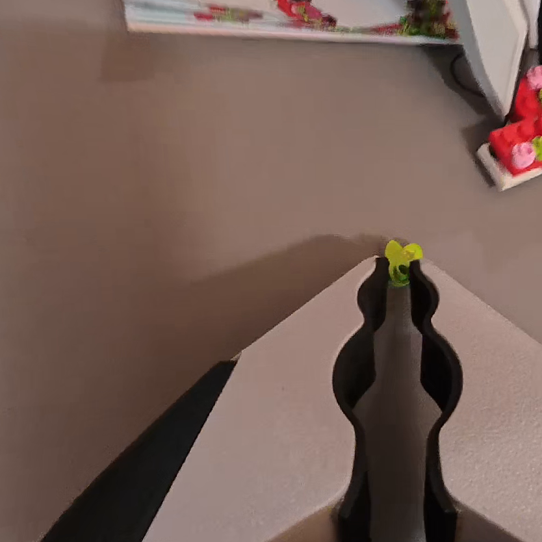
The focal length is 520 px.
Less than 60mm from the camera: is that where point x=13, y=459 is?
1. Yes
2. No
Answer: 2
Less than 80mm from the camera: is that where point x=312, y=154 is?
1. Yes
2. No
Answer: 2
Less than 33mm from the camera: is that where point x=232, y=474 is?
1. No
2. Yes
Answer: 1
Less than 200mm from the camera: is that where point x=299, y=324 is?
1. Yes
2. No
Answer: 1
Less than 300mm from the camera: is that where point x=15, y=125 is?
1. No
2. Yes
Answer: 2
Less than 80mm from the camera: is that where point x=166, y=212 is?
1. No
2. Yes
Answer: 1
